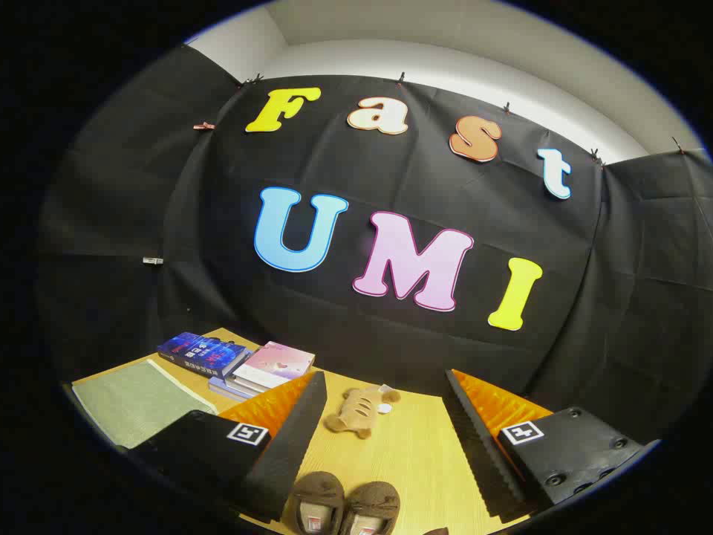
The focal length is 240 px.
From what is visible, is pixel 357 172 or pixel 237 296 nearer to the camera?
pixel 357 172

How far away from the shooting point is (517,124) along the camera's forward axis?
715 millimetres

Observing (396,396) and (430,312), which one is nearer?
(396,396)

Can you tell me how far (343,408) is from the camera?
506 millimetres

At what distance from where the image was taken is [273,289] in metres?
0.88

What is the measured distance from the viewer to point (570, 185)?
684 mm

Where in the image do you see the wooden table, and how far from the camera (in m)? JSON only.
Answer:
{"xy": [413, 453], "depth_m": 0.389}

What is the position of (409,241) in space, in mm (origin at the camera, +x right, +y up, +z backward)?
(174, 99, -791)

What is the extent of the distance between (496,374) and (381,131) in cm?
117.2

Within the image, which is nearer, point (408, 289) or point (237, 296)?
point (408, 289)

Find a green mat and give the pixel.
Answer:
(134, 401)

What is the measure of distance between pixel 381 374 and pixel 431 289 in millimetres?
405

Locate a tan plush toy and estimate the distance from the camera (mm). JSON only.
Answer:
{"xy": [359, 411], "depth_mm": 491}

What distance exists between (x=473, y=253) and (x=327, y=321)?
58.2 cm

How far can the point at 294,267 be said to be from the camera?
0.86m

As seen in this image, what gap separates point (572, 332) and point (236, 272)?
1428mm

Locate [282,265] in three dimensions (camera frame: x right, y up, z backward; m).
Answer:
(-0.271, 0.009, -0.865)

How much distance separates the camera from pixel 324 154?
0.83 m

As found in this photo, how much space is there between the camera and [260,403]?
100mm

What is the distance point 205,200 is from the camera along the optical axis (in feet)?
3.07
